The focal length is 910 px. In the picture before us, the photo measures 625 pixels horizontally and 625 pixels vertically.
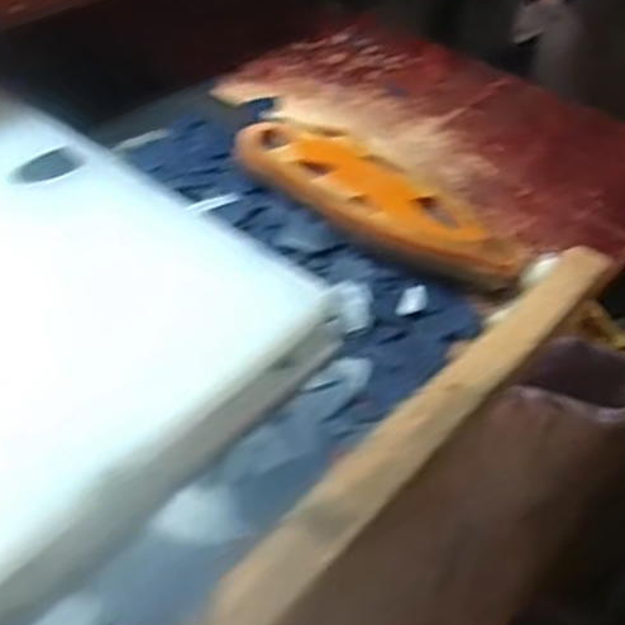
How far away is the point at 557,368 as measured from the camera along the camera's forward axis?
1068 mm

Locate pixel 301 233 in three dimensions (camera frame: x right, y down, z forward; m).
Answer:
(-0.007, -0.059, 0.674)

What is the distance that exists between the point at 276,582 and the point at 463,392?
0.568 feet

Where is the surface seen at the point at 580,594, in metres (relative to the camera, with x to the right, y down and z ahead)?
(0.349, 0.362, 1.217)

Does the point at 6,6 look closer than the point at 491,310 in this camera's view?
No

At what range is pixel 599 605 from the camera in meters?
1.197

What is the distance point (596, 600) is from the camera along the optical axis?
3.934 ft

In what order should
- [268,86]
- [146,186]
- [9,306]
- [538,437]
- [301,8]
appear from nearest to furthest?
[9,306], [146,186], [268,86], [538,437], [301,8]

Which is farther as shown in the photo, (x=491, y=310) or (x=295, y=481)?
(x=491, y=310)

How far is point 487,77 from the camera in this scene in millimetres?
917

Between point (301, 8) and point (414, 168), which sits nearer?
point (414, 168)

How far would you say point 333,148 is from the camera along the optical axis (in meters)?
0.726

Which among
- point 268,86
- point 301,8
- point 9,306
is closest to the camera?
point 9,306

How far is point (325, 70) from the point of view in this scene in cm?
91.1

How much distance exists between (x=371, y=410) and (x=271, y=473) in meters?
0.079

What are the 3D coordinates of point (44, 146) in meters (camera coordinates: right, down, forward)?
(-0.196, -0.123, 0.679)

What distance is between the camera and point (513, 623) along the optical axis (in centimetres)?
128.0

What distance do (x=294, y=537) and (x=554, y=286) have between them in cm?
27.8

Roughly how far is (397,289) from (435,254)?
0.128 ft

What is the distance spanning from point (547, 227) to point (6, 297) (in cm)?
41.1

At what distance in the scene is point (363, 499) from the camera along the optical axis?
52.8 cm

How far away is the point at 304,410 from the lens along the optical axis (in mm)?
576

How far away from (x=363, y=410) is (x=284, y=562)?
4.98 inches
